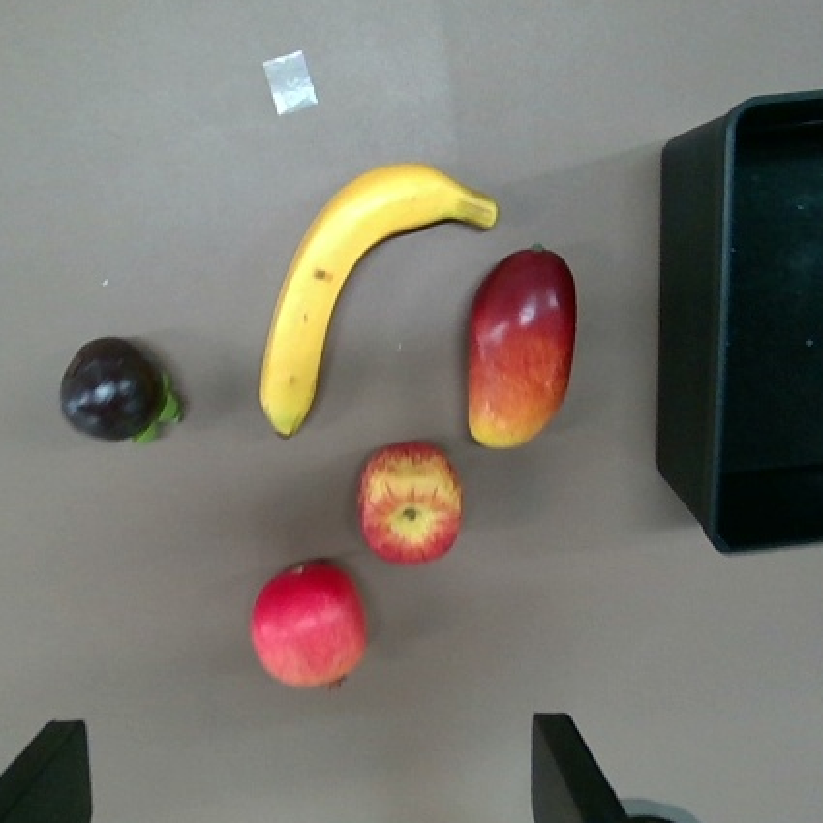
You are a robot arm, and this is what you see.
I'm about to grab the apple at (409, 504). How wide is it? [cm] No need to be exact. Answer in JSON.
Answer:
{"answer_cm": 6}
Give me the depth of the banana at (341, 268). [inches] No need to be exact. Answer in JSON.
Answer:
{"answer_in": 17}
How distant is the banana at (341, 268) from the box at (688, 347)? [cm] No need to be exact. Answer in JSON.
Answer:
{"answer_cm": 21}
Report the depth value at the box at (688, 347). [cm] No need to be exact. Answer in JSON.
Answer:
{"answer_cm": 44}
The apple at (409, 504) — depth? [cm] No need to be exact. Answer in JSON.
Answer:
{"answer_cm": 45}
